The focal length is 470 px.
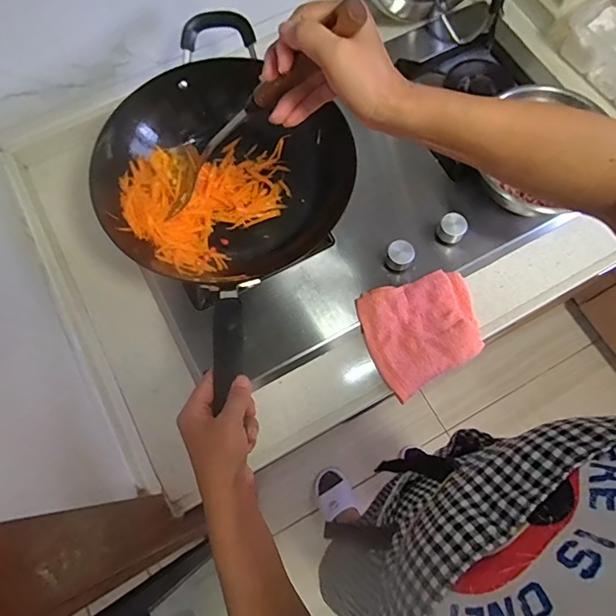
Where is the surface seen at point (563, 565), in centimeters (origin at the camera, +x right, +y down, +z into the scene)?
(13.5, 13.6, 24.9)

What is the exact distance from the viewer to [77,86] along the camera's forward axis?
0.68m

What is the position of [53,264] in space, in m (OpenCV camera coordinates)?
(-0.347, -0.059, 0.647)

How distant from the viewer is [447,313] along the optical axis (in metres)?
0.65

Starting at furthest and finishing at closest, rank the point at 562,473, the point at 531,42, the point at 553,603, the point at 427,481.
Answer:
1. the point at 531,42
2. the point at 427,481
3. the point at 562,473
4. the point at 553,603

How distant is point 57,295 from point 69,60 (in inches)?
12.87

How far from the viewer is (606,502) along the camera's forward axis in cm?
25.8

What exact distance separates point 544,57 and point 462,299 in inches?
18.27

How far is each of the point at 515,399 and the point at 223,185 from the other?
1.38 metres

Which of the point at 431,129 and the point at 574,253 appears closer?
the point at 431,129

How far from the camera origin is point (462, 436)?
574 mm

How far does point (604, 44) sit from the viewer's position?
0.73 meters

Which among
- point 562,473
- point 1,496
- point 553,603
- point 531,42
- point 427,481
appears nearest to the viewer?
point 553,603

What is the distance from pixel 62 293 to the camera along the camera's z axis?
0.63 metres

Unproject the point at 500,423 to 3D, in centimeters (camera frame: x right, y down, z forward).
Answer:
(66.9, 40.4, 164.8)

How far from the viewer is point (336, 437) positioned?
137.6cm

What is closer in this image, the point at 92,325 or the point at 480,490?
the point at 480,490

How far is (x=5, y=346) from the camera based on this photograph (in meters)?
0.43

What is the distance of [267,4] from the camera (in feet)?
2.27

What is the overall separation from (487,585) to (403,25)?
87.5 cm

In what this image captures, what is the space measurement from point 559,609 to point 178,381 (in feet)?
1.66

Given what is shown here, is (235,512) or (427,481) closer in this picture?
(235,512)

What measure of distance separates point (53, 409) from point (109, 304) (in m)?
0.23
